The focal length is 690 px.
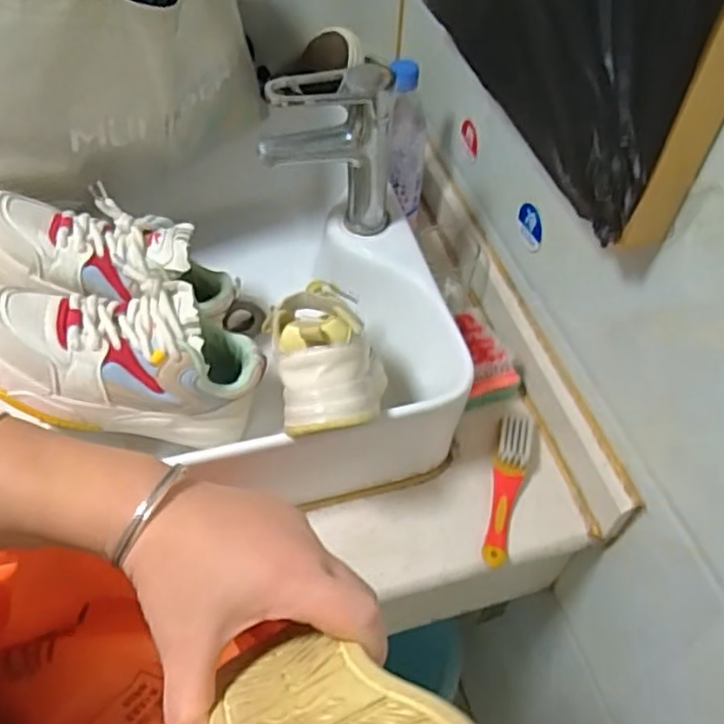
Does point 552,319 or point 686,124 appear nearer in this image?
point 686,124

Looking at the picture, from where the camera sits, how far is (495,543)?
631 mm

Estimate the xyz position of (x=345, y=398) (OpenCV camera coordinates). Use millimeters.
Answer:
(-13, 27, 520)

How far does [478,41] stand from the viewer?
713 millimetres

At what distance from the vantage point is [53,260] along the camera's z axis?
593 millimetres

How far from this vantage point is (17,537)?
0.330 m

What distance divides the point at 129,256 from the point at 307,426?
0.755 feet

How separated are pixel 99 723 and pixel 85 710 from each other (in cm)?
1.3

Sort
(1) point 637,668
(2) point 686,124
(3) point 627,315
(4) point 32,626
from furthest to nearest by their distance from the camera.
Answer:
(1) point 637,668 → (3) point 627,315 → (4) point 32,626 → (2) point 686,124

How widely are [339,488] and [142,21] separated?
42.7 centimetres

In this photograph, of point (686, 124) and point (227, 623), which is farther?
point (686, 124)

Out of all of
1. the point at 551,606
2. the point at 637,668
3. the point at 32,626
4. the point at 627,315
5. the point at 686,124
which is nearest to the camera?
the point at 686,124

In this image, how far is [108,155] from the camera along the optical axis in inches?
26.04

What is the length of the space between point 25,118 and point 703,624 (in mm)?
712

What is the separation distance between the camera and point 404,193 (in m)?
0.854

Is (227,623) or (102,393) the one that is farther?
(102,393)

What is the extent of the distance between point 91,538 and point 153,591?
39 mm

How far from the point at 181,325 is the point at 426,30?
2.322ft

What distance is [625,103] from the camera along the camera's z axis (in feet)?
1.608

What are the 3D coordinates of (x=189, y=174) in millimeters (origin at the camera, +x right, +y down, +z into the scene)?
(-210, -228, 845)

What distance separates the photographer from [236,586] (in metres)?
0.316

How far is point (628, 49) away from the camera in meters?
0.487

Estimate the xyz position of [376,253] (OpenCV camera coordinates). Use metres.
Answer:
(0.015, -0.112, 0.720)
